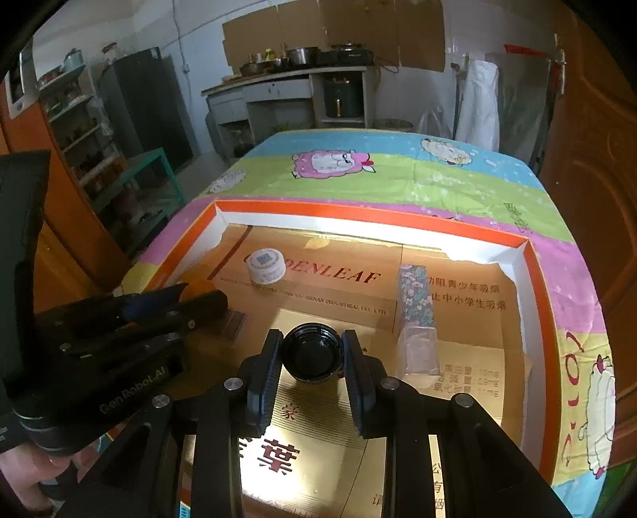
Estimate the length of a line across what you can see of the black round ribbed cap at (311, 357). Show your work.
True span ≈ 3.0 cm
Edges: (311, 322), (311, 383)
Apparent span = 383 - 322 = 61 px
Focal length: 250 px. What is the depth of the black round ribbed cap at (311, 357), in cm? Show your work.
Depth = focal length · true span / apparent span = 250 · 3.0 / 61 = 12.3 cm
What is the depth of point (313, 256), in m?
0.204
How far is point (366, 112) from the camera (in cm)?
122.8
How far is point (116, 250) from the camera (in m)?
0.228
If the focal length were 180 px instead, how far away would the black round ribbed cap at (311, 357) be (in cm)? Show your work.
Depth = focal length · true span / apparent span = 180 · 3.0 / 61 = 8.9 cm
